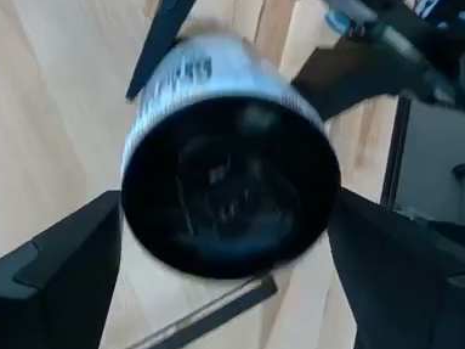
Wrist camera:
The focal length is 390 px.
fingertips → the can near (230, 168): 1.7 centimetres.
